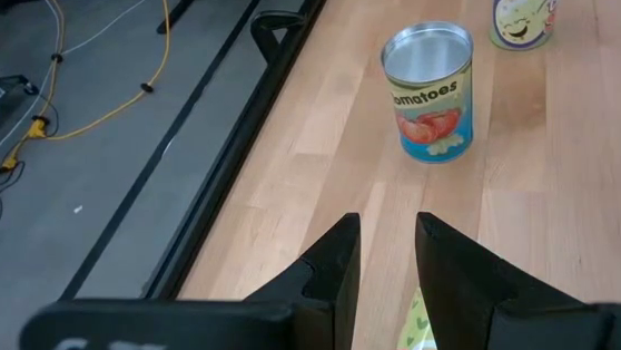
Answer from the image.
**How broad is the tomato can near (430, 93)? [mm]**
63 millimetres.

